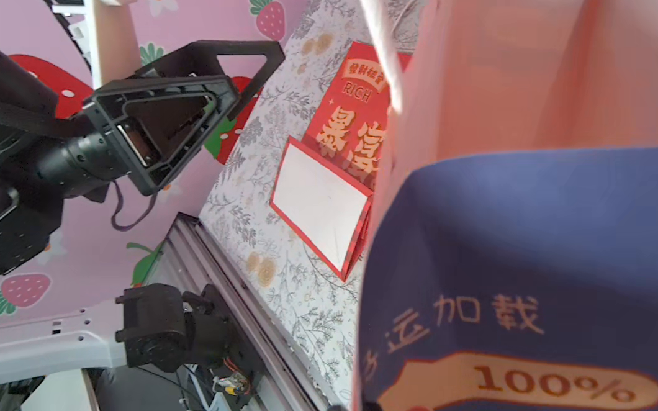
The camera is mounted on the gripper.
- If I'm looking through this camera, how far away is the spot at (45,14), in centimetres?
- 62.0 centimetres.
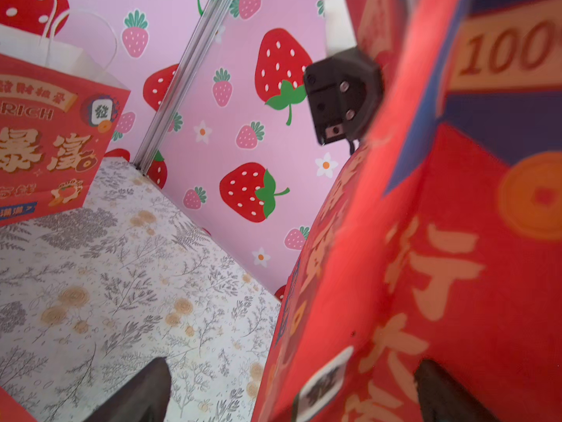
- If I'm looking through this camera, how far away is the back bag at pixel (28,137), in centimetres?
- 41.3 centimetres.
